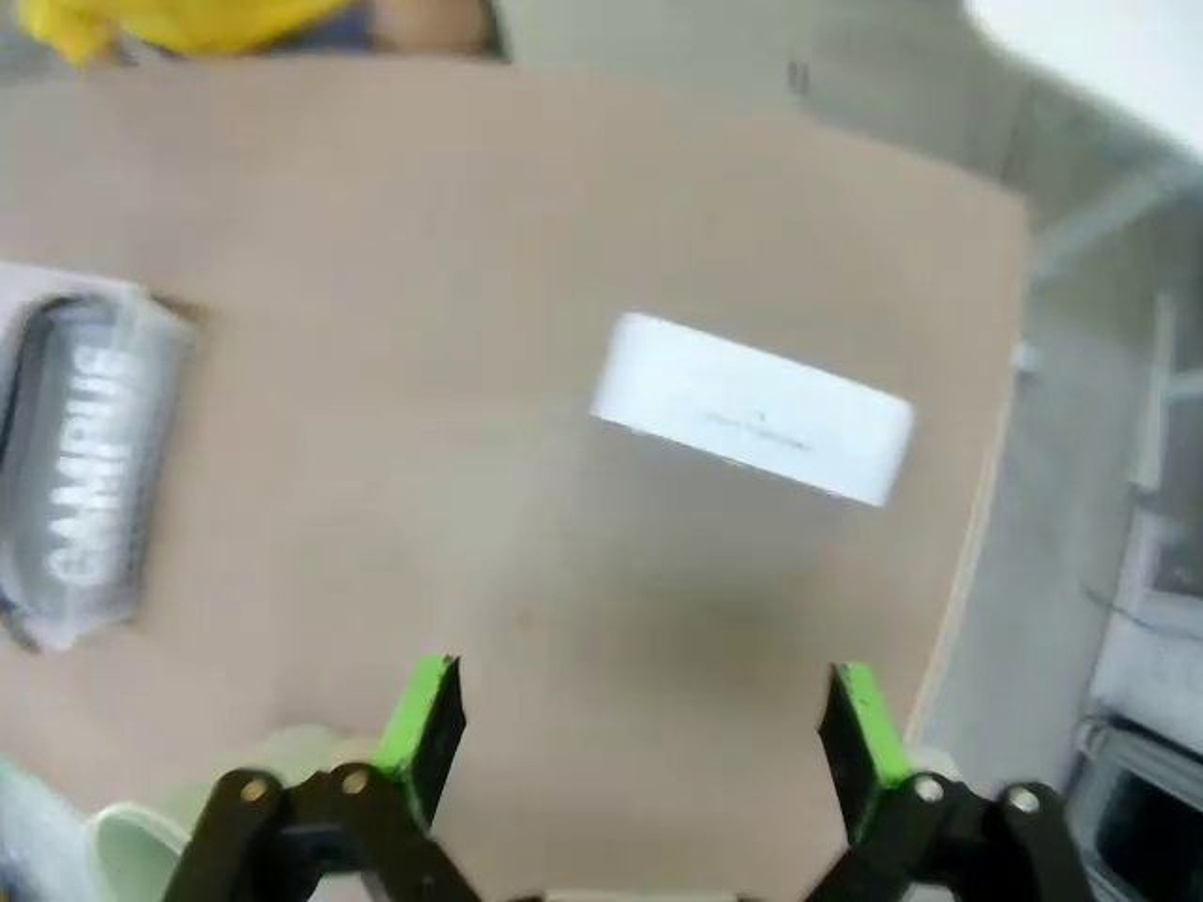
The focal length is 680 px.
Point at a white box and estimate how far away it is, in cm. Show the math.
Location: (752, 408)
Edges: (737, 463), (772, 354)
Size in pixels = √((772 − 737)² + (463 − 354)²) = 114 px
True size ≈ 4.8 cm
Depth = focal length × true size / size in pixels = 680 × 4.8 / 114 = 28.6 cm
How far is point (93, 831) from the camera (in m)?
0.198
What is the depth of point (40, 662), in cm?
37.4
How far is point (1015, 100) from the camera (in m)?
1.160
